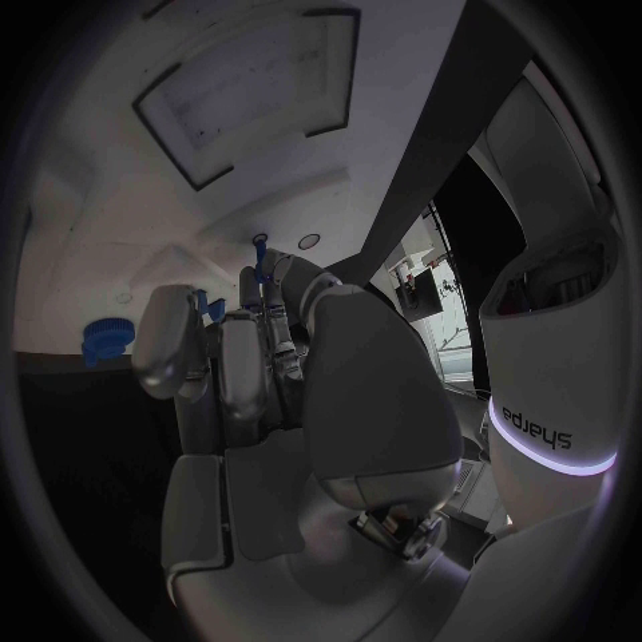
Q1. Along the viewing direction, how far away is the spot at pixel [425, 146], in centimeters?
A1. 10.5 cm

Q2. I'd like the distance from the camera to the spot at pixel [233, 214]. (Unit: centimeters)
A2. 10.1 cm

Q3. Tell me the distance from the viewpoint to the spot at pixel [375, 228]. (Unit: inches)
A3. 8.5 in

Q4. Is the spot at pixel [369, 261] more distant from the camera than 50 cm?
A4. No

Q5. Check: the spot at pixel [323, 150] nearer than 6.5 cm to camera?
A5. No

